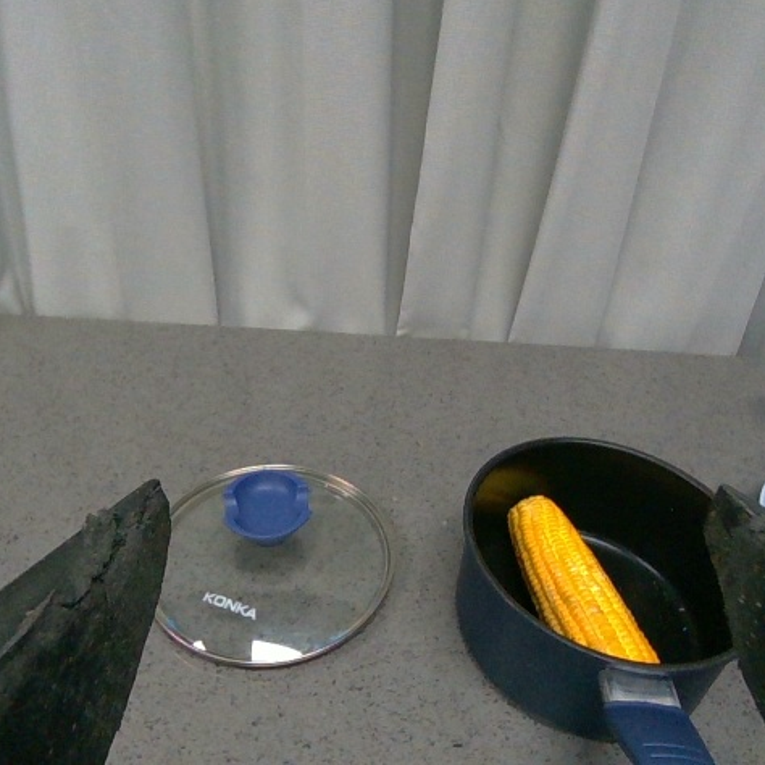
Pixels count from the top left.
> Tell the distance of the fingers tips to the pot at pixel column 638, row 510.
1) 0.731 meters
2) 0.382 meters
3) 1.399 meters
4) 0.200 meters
2
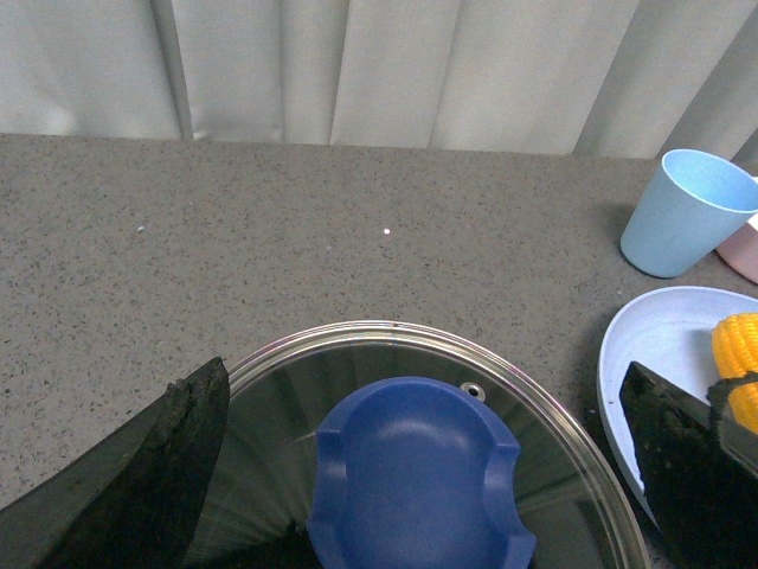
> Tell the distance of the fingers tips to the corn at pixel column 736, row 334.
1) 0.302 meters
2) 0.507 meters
1
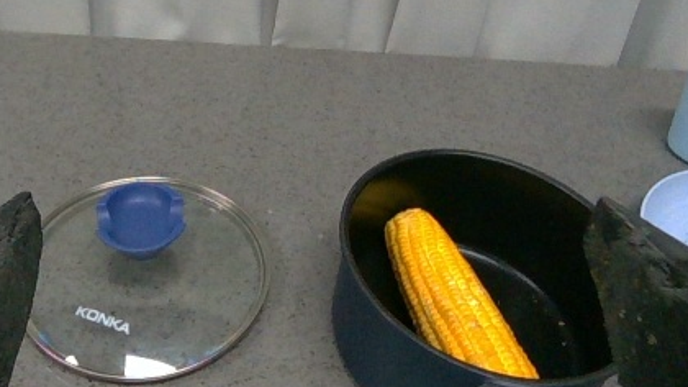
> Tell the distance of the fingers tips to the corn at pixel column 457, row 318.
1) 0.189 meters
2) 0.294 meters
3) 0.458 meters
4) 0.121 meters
2
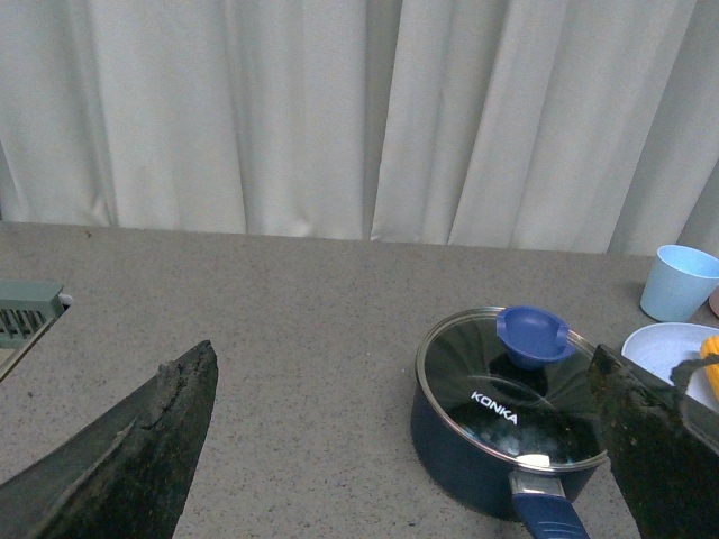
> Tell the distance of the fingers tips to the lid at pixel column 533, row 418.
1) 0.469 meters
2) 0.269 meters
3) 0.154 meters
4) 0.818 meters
2
